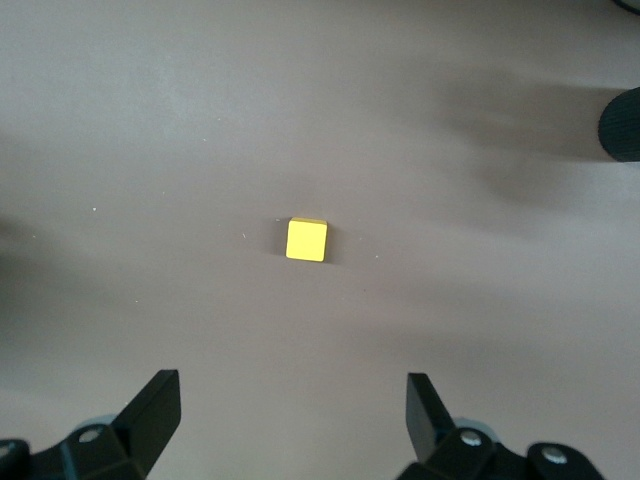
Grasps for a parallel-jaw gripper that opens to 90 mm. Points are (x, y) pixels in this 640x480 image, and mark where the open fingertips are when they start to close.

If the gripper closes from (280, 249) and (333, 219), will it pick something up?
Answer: Yes

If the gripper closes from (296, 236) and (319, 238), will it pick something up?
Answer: No

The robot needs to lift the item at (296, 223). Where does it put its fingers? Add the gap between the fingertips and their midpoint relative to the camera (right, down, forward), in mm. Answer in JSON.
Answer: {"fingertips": [[282, 234], [332, 240]], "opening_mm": 69, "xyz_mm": [-20, -6, 538]}

